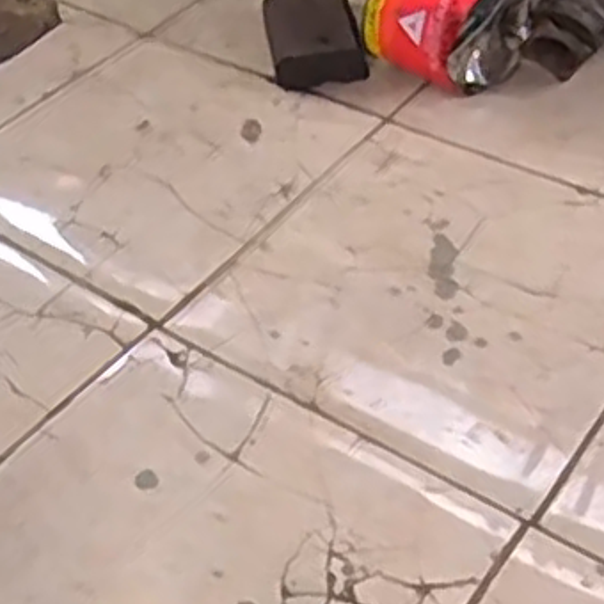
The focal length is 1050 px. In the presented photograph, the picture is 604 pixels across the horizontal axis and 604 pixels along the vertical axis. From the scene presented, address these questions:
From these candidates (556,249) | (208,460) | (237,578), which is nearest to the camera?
(237,578)

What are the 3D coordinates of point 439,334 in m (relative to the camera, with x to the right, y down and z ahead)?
(0.131, 0.031, 1.001)

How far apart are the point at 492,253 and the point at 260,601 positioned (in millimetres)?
445

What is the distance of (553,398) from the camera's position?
0.927 metres

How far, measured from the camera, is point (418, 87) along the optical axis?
1.279m

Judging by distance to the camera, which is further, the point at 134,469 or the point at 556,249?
the point at 556,249

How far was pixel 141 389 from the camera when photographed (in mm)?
976

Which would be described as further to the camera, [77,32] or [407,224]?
[77,32]

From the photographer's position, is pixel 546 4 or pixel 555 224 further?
pixel 546 4

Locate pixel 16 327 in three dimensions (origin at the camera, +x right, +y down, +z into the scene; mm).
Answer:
(-282, 25, 1040)

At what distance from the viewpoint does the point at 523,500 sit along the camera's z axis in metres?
0.860

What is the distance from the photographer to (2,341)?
40.39 inches

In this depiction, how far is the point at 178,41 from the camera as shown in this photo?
1.418 metres

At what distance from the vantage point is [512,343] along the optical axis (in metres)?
0.985

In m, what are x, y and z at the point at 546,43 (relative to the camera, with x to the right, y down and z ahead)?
(0.295, -0.312, 1.243)

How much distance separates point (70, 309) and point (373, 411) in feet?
1.079

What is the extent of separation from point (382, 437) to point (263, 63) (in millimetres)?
614

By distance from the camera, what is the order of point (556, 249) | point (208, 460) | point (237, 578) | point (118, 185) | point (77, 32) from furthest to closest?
point (77, 32) → point (118, 185) → point (556, 249) → point (208, 460) → point (237, 578)

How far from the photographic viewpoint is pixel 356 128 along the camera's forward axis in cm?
124.3

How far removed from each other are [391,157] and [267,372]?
0.345 meters

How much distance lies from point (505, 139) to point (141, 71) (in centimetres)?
48.5

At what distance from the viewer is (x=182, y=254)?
3.645 ft

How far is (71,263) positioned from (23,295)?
62 millimetres
